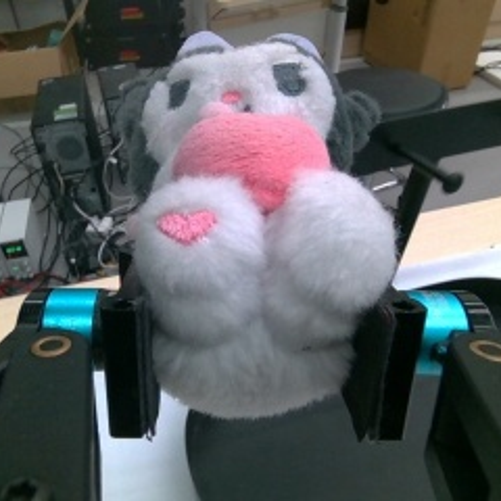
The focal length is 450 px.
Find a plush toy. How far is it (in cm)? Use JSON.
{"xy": [264, 232], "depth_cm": 8.0}
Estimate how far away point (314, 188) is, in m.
0.079
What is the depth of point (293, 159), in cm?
8.4
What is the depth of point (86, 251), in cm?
145.3
